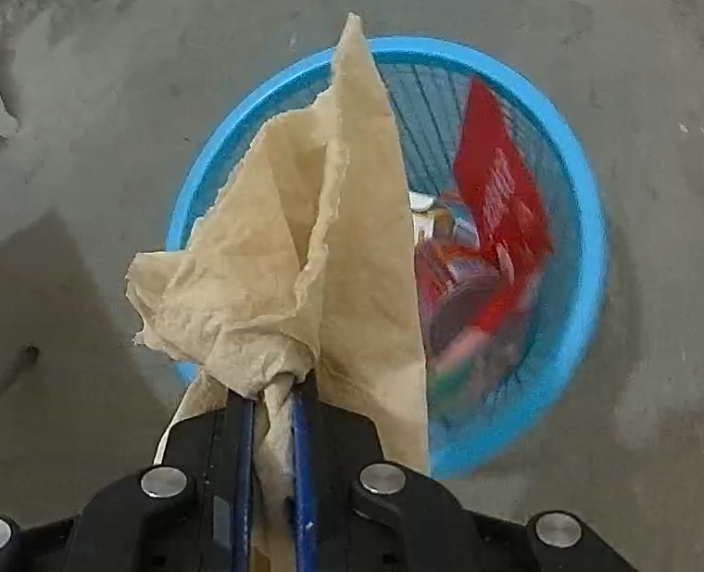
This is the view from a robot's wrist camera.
how much farther is the surface at (660,158) compared to the surface at (218,331)
In centimetres, please.
Answer: 32.9
Let me know the depth of the surface at (152,239). In centimetres, please.
Answer: 62.7
Range to the surface at (113,304)? In centimetres, please.
Answer: 63.3
Could you estimate how far the surface at (550,459) is from the camera? In centimetres, please.
Answer: 43.4
In this picture, how far from the camera is the surface at (511,87)? In centimetres, please.
Answer: 26.9
More than 25 centimetres between the camera and the surface at (685,402)?
Answer: Yep.
Say how far the surface at (660,158) is from the surface at (218,331). In centimetres, please.
Answer: 45.8
Roughly how far is the surface at (511,87) from the surface at (152,239) in the actual scene? In centimetres, please.
Answer: 47.8
